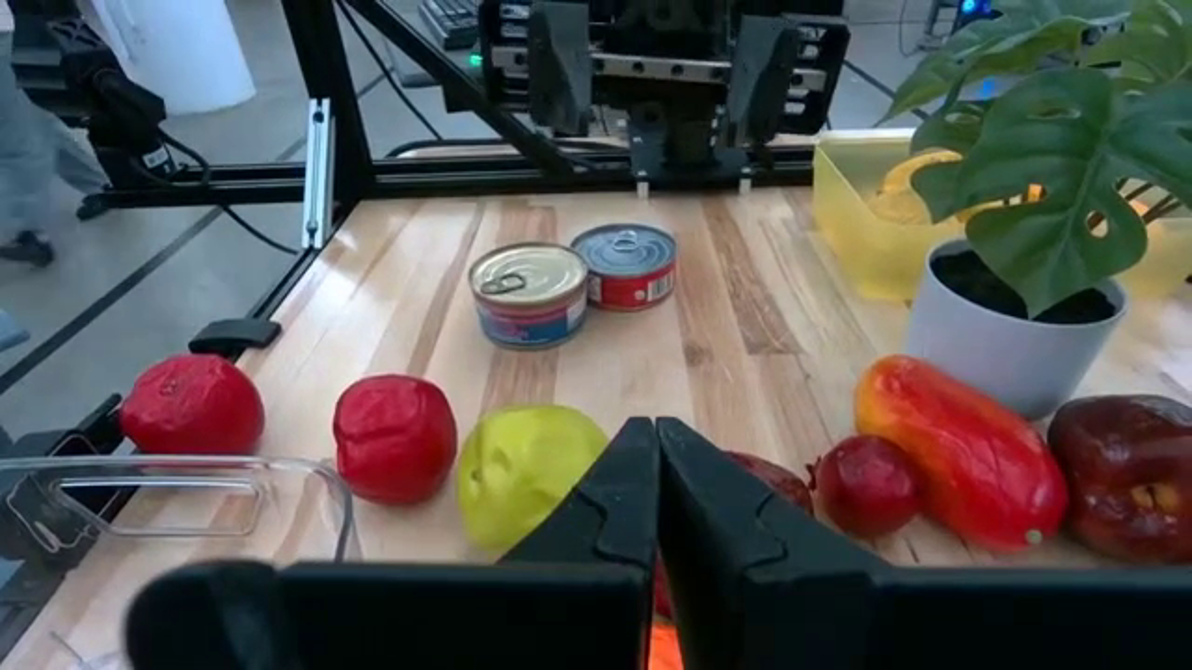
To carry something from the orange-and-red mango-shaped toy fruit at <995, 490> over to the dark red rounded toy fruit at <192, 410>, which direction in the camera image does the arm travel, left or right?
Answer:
left
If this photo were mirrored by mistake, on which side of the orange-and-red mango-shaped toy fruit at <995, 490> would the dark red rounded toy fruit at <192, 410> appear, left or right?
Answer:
right
